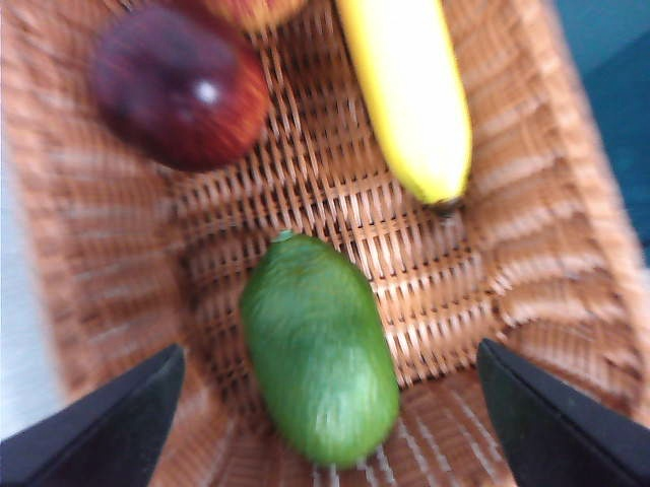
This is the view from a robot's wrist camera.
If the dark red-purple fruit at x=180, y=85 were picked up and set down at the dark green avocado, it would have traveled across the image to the right.
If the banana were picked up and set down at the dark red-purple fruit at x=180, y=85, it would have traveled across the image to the left.
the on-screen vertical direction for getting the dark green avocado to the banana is up
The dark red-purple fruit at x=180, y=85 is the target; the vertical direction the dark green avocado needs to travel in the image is up.
